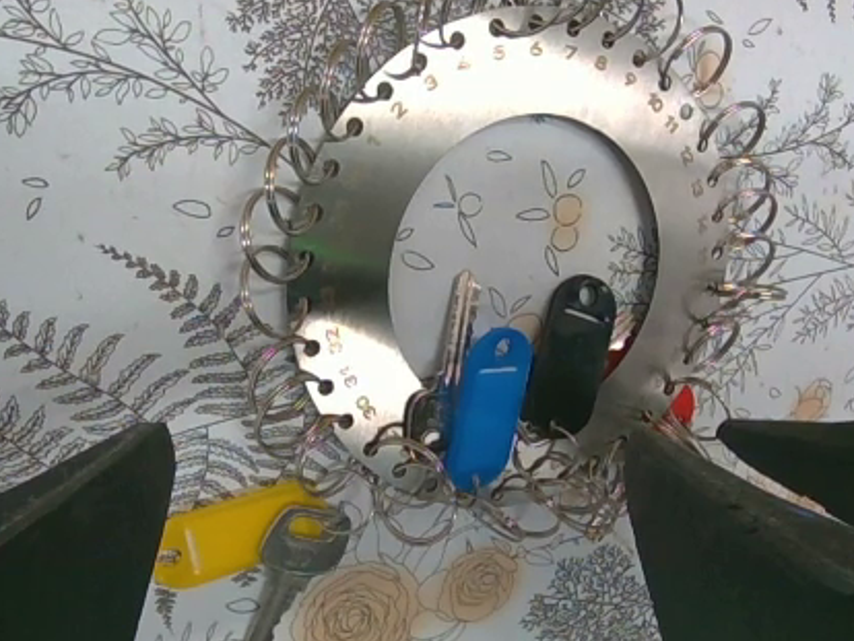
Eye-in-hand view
Prompt: To find the yellow tag @ (x=209, y=541) in the image after spotting the blue key @ (x=494, y=380), should I look left or right?
Response: Left.

Prompt: If a reach ended at the blue key @ (x=494, y=380) instead of the yellow tag @ (x=209, y=541), which way must the arm go to fix it, left or right?
Response: Left.

Prompt: Turn the image upside down: which of the blue key @ (x=494, y=380) or the yellow tag @ (x=209, y=541) would now appear higher?
Response: The yellow tag.

